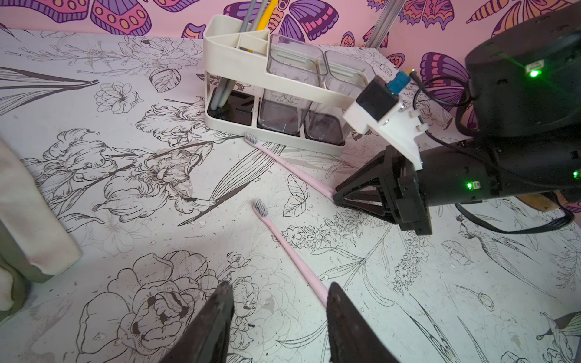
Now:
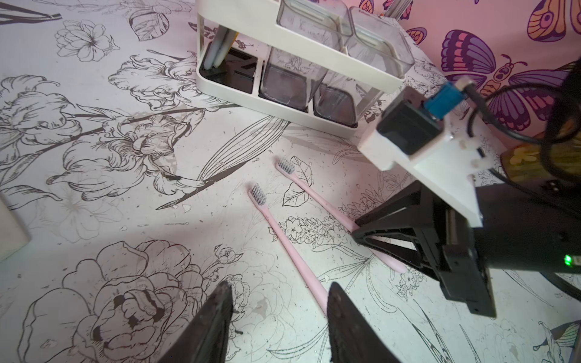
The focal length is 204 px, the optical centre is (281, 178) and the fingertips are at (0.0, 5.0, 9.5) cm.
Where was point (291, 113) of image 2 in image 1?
[285, 138]
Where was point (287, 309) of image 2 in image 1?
[292, 304]
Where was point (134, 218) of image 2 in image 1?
[161, 234]
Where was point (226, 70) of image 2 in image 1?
[228, 109]
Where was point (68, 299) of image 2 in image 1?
[112, 300]
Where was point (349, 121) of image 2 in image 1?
[338, 140]
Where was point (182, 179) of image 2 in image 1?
[197, 200]
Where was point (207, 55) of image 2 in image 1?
[213, 98]
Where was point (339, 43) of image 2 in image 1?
[318, 80]
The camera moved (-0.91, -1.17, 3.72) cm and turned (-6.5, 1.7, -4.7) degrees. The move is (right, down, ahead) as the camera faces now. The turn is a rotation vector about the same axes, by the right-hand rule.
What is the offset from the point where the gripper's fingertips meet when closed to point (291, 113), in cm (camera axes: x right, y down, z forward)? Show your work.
In image 1: (285, 138)
Lens distortion: small
Without the rotation = (285, 138) rotated by (6.5, -1.7, 4.7) degrees = (283, 114)
Disparity in x = 283 − 291 = -8 px, too small to triangulate
Depth ≈ 26.4 cm
Right of the camera ≈ 1.3 cm
Down from the camera ≈ -7.8 cm
From the fingertips = (right, down, depth) − fingertips = (1.3, -7.8, 26.4) − (0.0, 5.0, 9.5) = (1.3, -12.8, 16.9) cm
Would the fingertips close on that exact spot? no
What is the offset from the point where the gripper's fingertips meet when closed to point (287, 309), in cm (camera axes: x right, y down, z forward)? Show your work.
In image 1: (292, 304)
Lens distortion: small
Without the rotation = (292, 304) rotated by (6.5, -1.7, 4.7) degrees = (277, 274)
Disparity in y = 274 − 309 = -35 px
Pixels from centre = 274 − 178 = 96 px
Depth = (focal length × move down − pixels from centre × move ahead) / disparity = (204 × (-1.17) − 96 × 3.72) / (-35) = (-238.68 − 357.12) / (-35) = -595.8 / (-35) = 17.0 cm
Right of the camera ≈ 0.5 cm
Down from the camera ≈ 10.2 cm
From the fingertips = (right, down, depth) − fingertips = (0.5, 10.2, 17.0) − (0.0, 5.0, 9.5) = (0.5, 5.2, 7.5) cm
Would the fingertips close on that exact spot? no
